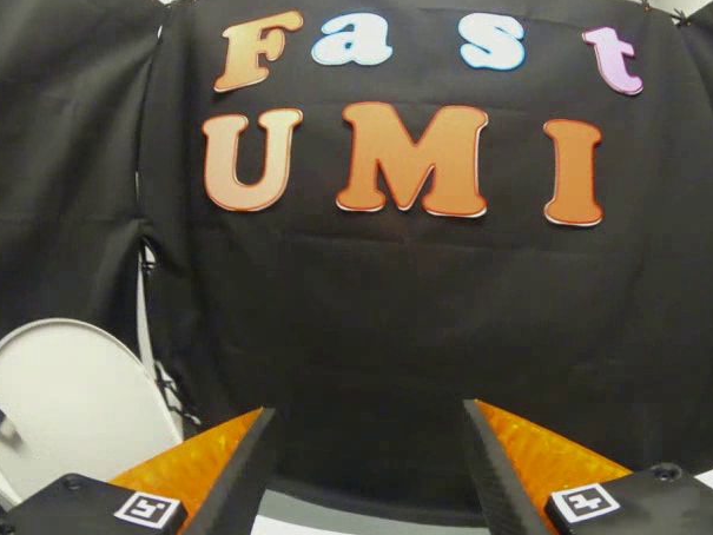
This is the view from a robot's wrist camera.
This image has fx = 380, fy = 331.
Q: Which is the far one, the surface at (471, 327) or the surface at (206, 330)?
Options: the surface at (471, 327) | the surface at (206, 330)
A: the surface at (206, 330)
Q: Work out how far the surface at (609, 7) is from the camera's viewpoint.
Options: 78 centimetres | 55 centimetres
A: 78 centimetres
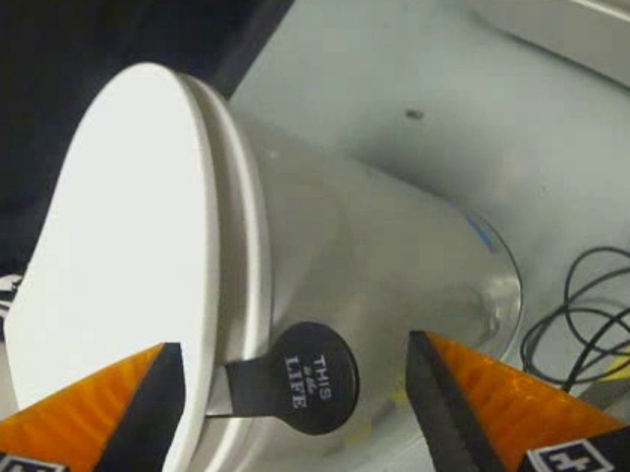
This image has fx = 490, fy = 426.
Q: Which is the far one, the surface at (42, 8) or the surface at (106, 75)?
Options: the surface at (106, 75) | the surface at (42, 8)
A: the surface at (106, 75)
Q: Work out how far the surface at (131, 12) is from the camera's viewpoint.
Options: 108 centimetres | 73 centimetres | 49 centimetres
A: 108 centimetres
